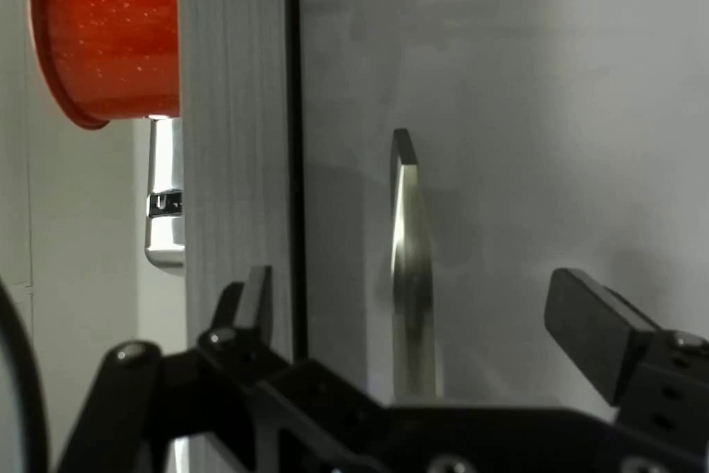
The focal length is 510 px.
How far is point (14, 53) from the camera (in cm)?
82.1
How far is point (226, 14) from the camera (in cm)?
17.6
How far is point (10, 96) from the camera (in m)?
0.808
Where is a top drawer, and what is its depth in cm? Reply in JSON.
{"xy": [485, 196], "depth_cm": 19.9}
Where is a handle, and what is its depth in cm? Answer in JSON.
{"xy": [411, 272], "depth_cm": 17.7}
